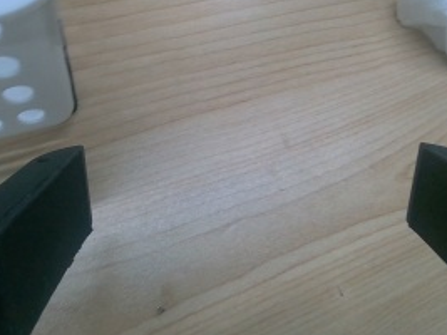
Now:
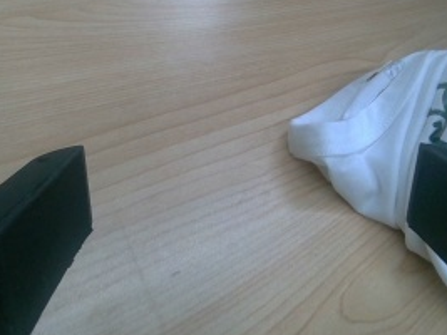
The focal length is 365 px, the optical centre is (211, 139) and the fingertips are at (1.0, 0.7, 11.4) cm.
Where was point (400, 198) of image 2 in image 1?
out of view
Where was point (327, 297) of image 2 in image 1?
[436, 142]
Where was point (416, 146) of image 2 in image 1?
out of view
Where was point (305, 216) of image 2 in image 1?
[413, 75]
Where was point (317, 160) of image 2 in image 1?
[434, 16]
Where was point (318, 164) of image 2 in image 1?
[432, 26]
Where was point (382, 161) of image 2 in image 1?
out of view
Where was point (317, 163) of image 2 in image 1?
[432, 22]
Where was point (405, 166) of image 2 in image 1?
out of view
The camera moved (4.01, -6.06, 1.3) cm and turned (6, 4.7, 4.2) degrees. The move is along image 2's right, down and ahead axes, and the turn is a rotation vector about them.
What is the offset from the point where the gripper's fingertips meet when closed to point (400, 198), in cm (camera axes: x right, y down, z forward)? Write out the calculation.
Match in image 1: out of view, so can't triangulate
Depth by eye: about 17.9 cm
Right of the camera = (x - centre x) * depth / focal length = (400 - 211) * 17.9 / 365 = 9.3 cm
Down from the camera = (y - centre y) * depth / focal length = (198 - 139) * 17.9 / 365 = 2.9 cm
From the fingertips = (right, down, depth) - fingertips = (9.3, 2.9, 17.9) - (1.0, 0.7, 11.4) = (8.3, 2.2, 6.5) cm
Would the fingertips close on that exact spot? no
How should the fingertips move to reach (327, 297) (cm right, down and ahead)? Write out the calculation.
Match in image 1: (436, 142)
Lens distortion: small
Corrected for the turn = (436, 142) rotated by (-6, -4.7, -4.2) degrees = (398, 165)
Parallax in y = 165 - 297 = -132 px
Pixels from centre = 165 - 139 = 26 px
Depth = (focal length * move down - pixels from centre * move ahead) / parallax = (365 * (-6.06) - 26 * 1.3) / (-132) = (-2211.9 - 33.8) / (-132) = -2245.7 / (-132) = 17.0 cm
Right of the camera = (x - centre x) * depth / focal length = (327 - 211) * 17.0 / 365 = 5.4 cm
Down from the camera = (y - centre y) * depth / focal length = (297 - 139) * 17.0 / 365 = 7.4 cm
From the fingertips = (right, down, depth) - fingertips = (5.4, 7.4, 17.0) - (1.0, 0.7, 11.4) = (4.4, 6.7, 5.6) cm
Would the fingertips close on that exact spot? no
